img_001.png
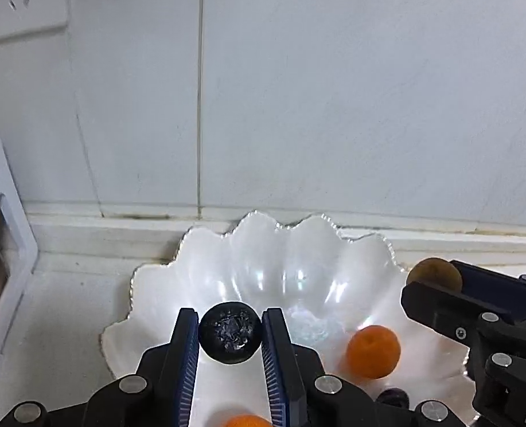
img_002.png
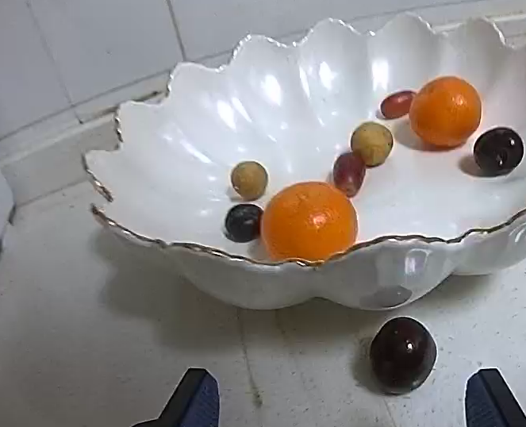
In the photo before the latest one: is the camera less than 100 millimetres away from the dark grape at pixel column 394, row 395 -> No
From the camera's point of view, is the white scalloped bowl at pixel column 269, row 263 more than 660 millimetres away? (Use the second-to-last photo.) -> No
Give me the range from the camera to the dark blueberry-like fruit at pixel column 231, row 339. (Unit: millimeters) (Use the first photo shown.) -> It's about 111 millimetres away.
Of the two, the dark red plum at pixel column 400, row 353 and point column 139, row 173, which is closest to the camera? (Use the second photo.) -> The dark red plum at pixel column 400, row 353 is the nearer one.
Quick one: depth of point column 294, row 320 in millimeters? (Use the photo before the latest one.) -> Roughly 316 millimetres.
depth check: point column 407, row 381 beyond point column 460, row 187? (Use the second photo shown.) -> No
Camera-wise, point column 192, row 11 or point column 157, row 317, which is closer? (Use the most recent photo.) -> Point column 157, row 317 is in front.
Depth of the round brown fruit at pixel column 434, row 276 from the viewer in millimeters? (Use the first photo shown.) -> The depth is 148 millimetres.
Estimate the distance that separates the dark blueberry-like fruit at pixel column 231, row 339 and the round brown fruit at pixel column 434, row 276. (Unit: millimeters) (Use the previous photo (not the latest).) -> That's roughly 99 millimetres.
